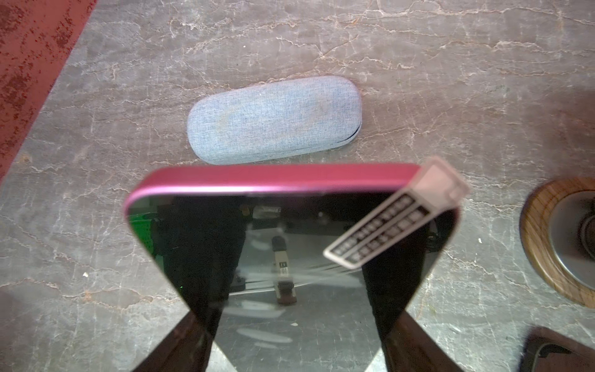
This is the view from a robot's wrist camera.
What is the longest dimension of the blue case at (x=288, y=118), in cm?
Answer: 16.1 cm.
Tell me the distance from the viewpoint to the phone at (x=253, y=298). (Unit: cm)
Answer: 6.7 cm.
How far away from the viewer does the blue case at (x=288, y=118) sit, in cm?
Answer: 18.5 cm.
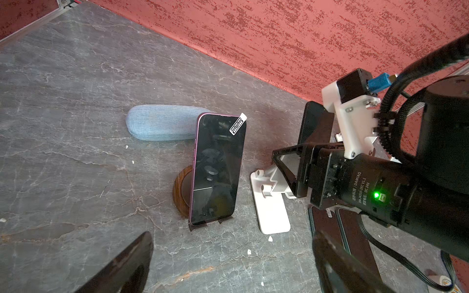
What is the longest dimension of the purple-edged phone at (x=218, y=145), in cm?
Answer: 14.4 cm.
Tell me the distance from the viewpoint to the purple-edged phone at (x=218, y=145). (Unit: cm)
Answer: 21.6 cm.
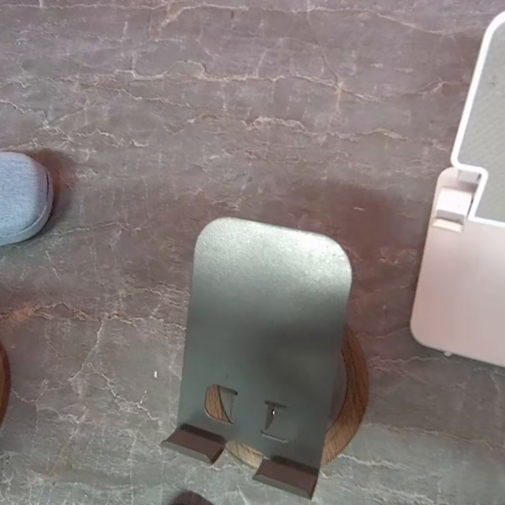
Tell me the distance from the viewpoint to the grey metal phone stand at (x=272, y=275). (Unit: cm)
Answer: 18.3 cm.
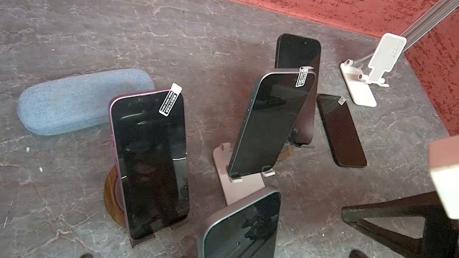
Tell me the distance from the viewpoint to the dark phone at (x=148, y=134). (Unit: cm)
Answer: 24.1 cm.
